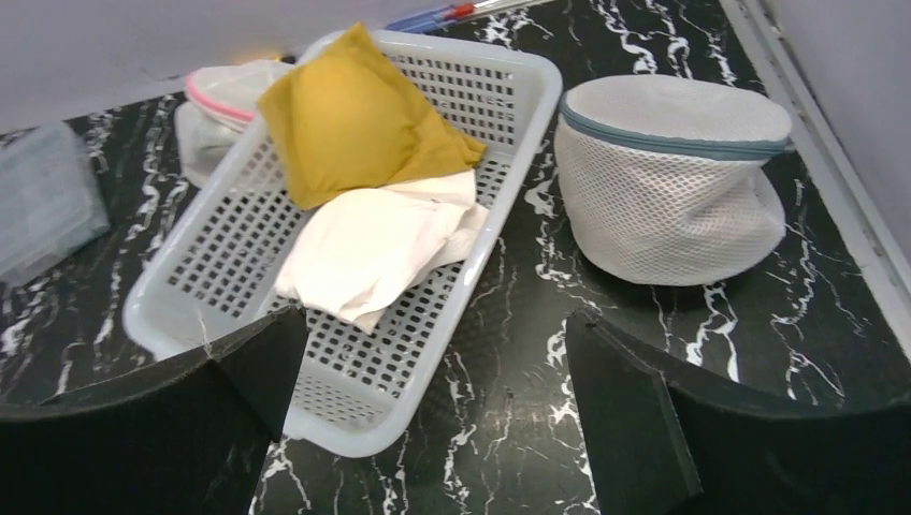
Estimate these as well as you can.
Prompt: Is the gripper currently to the right of the grey-blue zipper, so that it must move left?
Response: Nope

Prompt: Advance the TCP 10 inches along its approach direction: would it remain short of the bag seen at [668, 140]?
Response: Nope

Prompt: L/R offset to the bag seen at [668, 140] from the tips?
Response: 5.7 inches to the right

Prompt: how much further forward from the gripper tips to the grey-blue zipper
Response: 5.9 inches

